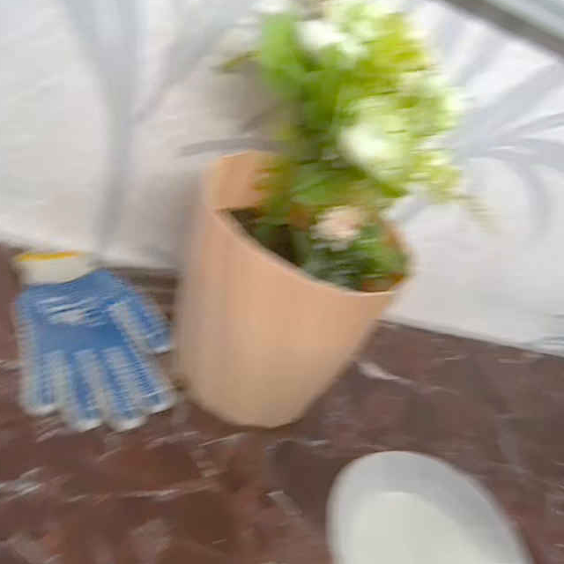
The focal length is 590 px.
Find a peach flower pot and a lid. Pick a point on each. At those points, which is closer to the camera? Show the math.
Peach flower pot: at (270, 330), depth ≈ 47.4 cm
Lid: at (429, 553), depth ≈ 31.2 cm
Comparison: 31.2 < 47.4
Closer: lid
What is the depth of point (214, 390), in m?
0.542
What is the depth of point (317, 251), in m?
0.508
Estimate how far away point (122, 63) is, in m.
0.583
